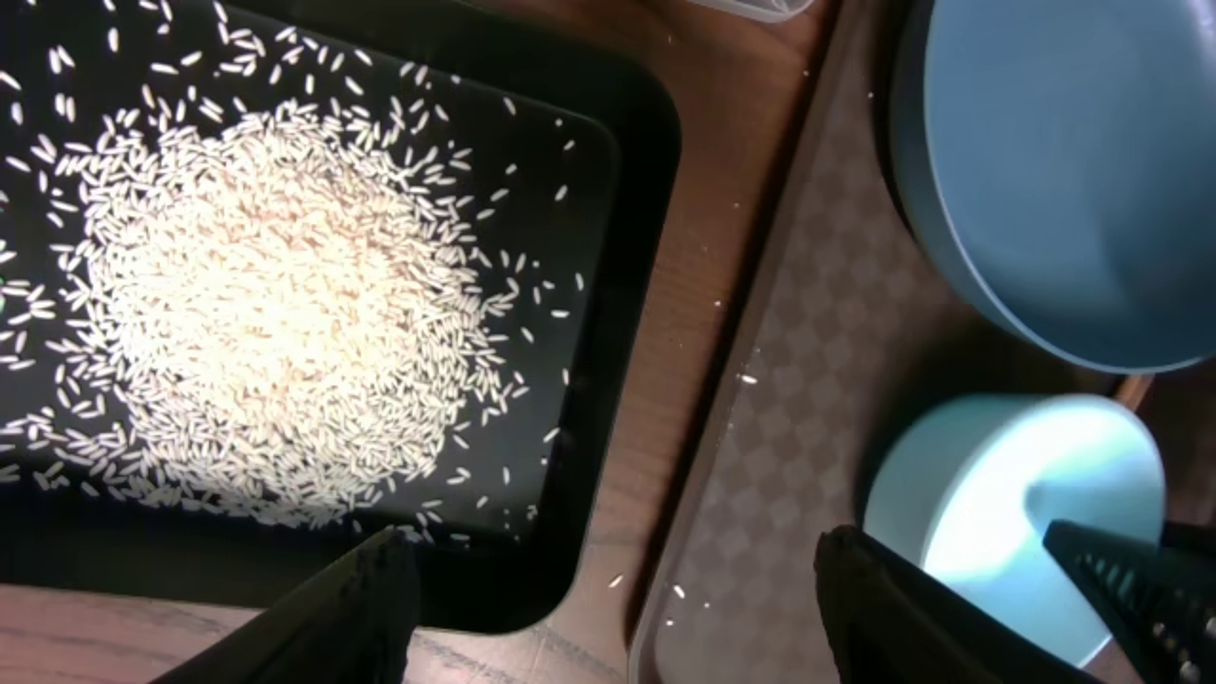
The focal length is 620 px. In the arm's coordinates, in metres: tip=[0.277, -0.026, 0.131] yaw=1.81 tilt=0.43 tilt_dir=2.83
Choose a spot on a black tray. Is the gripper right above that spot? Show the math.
Black tray: pixel (86, 544)
Spot straight below the gripper: (522, 399)
Offset right in the picture ≈ -0.139 m
Offset up in the picture ≈ -0.041 m
Picture right, in the arm's axes = (cos(yaw), sin(yaw)) = (cos(1.81), sin(1.81)) = (-0.237, 0.972)
Picture up, in the arm's axes = (-sin(yaw), cos(yaw)) = (-0.972, -0.237)
Move = offset right × picture right + offset up × picture up = -0.139 × (-0.237, 0.972) + (-0.041) × (-0.972, -0.237) = (0.073, -0.125) m
Goal = tip + move = (0.277, -0.026) + (0.073, -0.125) = (0.350, -0.151) m
Distance to move = √(0.073² + (-0.125)²) = 0.145 m
Lined up (within 0.02 m)? 0.145 ≥ 0.02, so no
